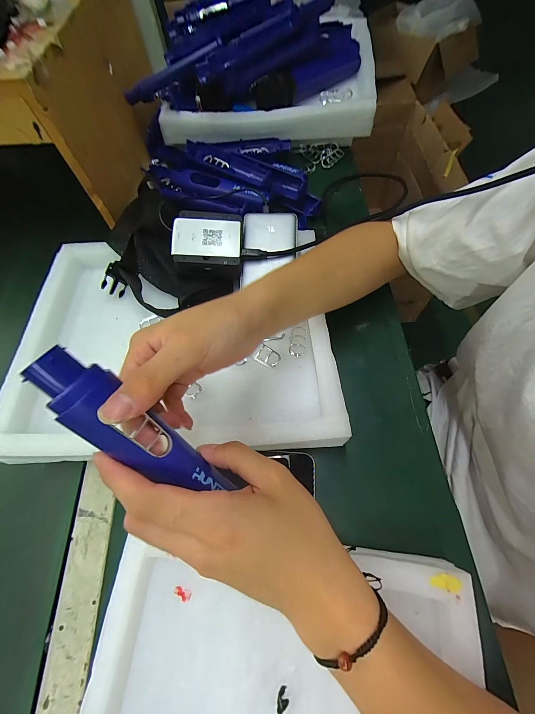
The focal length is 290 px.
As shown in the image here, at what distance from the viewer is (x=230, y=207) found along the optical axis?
434 millimetres

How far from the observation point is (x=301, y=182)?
0.45 meters

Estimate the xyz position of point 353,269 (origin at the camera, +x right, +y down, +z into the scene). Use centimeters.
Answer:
(9.0, -9.1, 30.8)

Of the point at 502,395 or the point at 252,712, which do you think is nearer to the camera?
the point at 252,712

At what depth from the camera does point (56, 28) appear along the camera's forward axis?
37.0cm

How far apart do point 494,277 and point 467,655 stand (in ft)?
1.04

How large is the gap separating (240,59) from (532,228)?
0.50 m

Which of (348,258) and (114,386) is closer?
(114,386)

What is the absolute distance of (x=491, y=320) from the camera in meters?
0.31

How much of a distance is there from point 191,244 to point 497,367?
1.236 feet

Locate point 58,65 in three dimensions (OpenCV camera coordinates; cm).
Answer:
(-25.2, -35.1, 35.4)

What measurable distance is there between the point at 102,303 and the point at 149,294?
6.2cm

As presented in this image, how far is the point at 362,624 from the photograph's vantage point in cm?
17.1

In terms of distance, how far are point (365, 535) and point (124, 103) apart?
733 mm

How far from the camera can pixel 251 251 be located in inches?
14.17

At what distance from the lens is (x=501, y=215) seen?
254 mm

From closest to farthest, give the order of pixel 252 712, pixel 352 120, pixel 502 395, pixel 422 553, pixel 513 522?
pixel 252 712 < pixel 422 553 < pixel 502 395 < pixel 513 522 < pixel 352 120

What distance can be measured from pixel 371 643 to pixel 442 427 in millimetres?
380

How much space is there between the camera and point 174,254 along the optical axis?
0.34 metres

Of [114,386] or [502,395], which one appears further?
[502,395]

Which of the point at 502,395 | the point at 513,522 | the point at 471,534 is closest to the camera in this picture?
the point at 502,395

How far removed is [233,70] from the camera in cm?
46.2

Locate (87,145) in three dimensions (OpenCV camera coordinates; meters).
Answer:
(-0.248, -0.290, 0.403)
